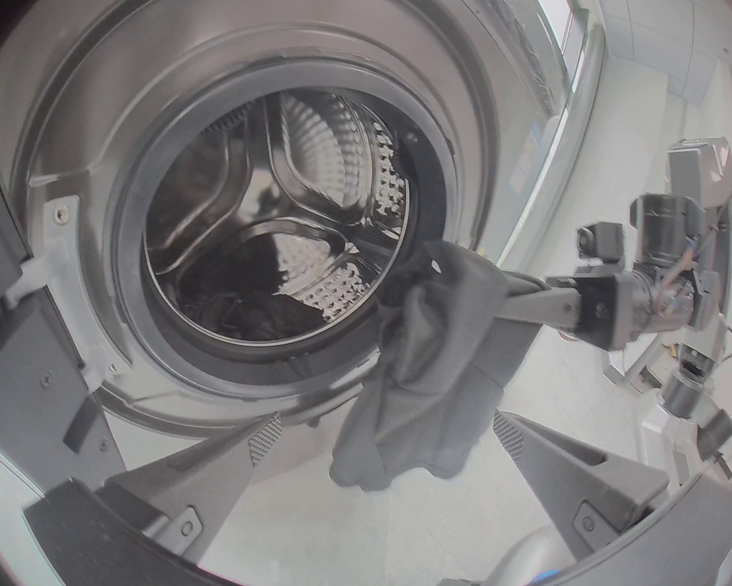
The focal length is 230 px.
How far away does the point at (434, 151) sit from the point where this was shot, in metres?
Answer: 0.173
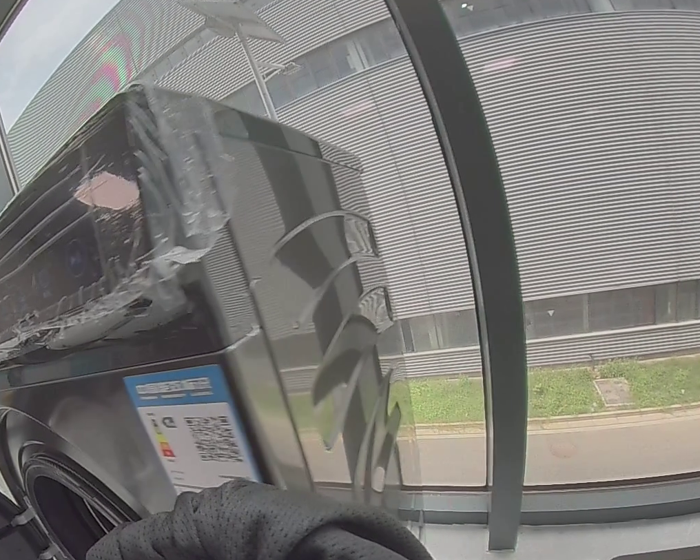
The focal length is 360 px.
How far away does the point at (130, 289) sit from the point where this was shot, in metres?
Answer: 0.125
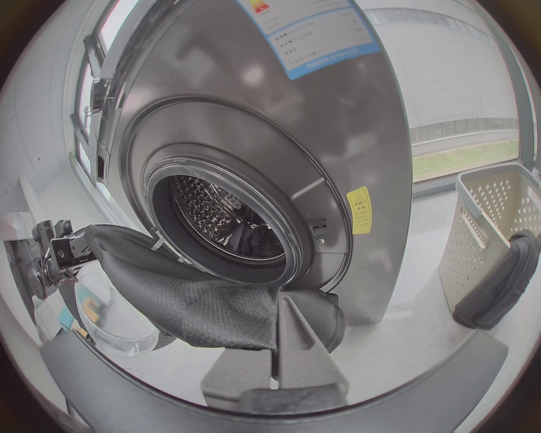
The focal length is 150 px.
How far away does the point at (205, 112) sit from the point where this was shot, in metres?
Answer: 0.109
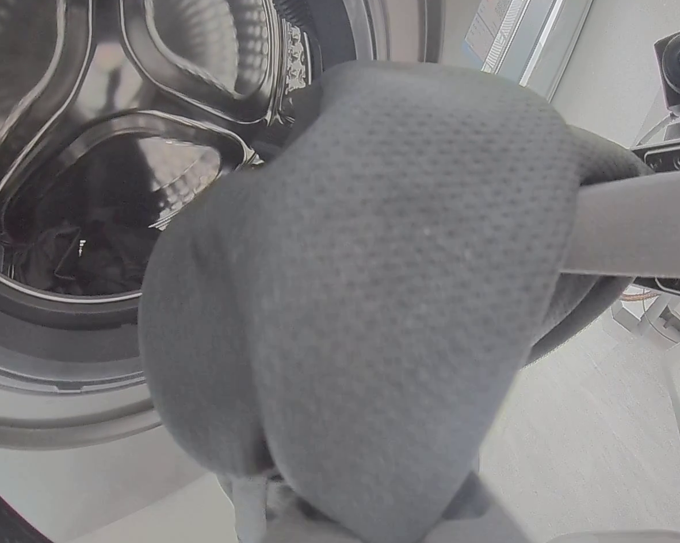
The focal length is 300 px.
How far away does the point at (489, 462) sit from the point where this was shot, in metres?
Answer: 0.515
